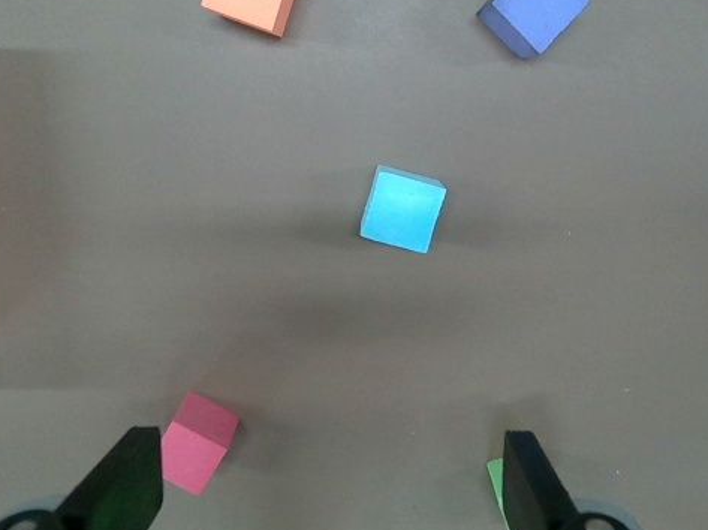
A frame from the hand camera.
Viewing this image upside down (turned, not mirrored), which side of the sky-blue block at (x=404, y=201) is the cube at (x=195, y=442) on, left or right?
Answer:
right
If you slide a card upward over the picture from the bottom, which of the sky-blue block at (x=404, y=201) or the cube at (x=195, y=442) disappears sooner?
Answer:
the cube
